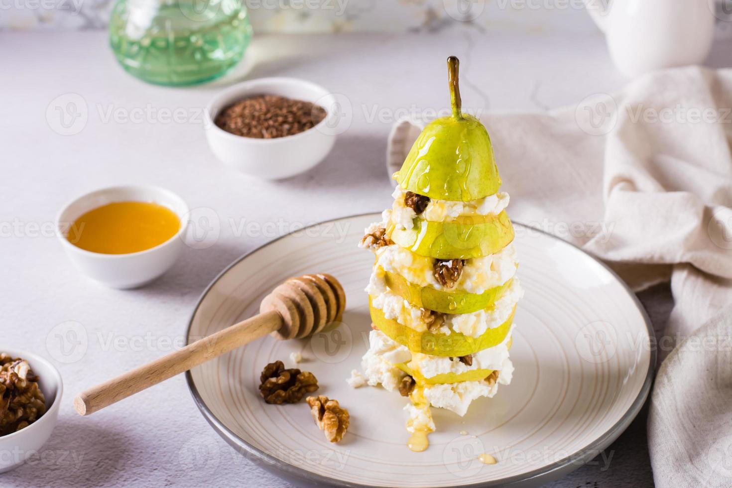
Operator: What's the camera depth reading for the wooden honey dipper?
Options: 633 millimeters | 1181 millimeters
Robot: 633 millimeters
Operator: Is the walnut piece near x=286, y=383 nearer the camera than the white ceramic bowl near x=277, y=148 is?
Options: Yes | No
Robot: Yes
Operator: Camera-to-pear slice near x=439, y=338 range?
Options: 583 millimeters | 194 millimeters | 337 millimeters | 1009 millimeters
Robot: 583 millimeters
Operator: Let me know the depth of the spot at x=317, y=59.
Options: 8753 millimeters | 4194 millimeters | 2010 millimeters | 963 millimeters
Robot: 963 millimeters
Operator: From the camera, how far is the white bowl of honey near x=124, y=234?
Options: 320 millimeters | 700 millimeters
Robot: 700 millimeters
